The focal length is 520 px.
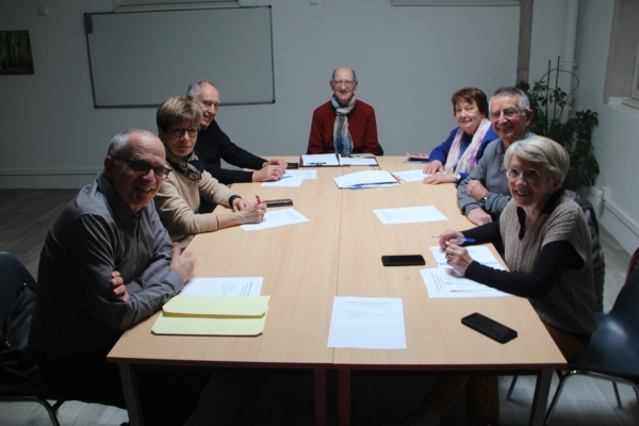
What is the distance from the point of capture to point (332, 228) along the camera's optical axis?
2.39 meters

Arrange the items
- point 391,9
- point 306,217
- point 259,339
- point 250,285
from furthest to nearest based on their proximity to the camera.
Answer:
point 391,9
point 306,217
point 250,285
point 259,339

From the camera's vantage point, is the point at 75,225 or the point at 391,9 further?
the point at 391,9

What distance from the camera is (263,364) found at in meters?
1.42

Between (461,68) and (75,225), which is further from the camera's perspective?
(461,68)

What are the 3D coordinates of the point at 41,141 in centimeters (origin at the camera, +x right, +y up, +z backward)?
(-307, 79, -576)

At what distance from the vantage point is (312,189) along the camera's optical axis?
10.0 feet

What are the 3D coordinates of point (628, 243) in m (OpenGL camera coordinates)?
(2.22, -0.22, -3.76)

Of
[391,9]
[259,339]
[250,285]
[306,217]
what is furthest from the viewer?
[391,9]

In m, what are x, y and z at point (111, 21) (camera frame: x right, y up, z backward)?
(-2.10, 1.93, -5.29)

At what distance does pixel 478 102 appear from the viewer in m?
3.17

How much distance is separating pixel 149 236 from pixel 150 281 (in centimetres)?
19

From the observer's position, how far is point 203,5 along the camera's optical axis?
17.1 ft

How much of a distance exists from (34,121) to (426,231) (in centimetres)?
504

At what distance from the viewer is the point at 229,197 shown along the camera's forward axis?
279cm

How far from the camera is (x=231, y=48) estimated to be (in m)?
5.30

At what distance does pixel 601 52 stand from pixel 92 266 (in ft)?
14.5

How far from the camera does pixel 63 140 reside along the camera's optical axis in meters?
5.74

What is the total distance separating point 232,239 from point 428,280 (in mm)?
901

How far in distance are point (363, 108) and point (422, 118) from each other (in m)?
1.45

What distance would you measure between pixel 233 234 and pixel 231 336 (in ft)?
2.83

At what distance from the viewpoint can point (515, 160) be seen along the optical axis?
182 cm

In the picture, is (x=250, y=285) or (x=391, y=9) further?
(x=391, y=9)
